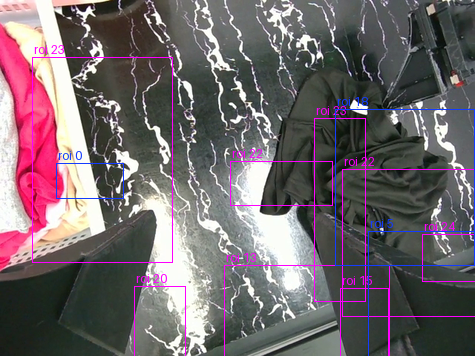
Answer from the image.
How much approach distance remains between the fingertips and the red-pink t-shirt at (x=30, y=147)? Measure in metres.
0.112
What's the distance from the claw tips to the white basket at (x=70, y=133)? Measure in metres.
0.217
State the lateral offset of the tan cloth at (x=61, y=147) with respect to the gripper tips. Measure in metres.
left: 0.172
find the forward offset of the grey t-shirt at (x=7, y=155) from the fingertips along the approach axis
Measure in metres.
0.098
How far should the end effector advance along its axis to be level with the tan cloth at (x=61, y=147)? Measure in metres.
0.122
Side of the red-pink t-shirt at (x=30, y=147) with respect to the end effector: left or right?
left
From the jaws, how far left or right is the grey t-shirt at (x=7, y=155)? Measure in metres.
left: 0.204
